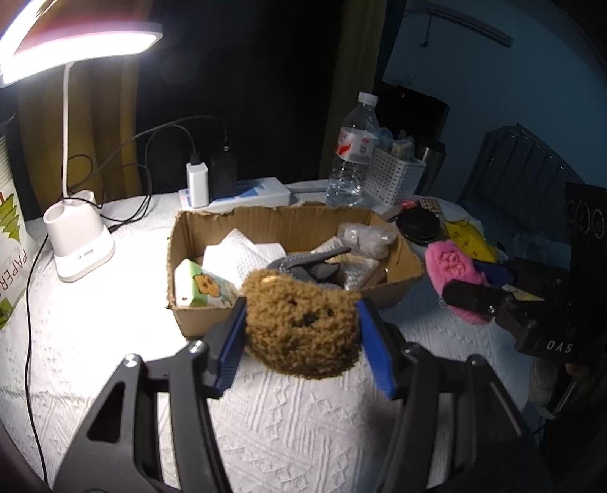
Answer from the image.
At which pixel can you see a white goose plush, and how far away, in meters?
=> I'd need a view that shows the white goose plush, and this one doesn't.
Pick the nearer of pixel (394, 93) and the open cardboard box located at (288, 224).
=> The open cardboard box located at (288, 224).
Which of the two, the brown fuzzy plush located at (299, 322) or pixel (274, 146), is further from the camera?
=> Pixel (274, 146).
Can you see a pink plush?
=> Yep.
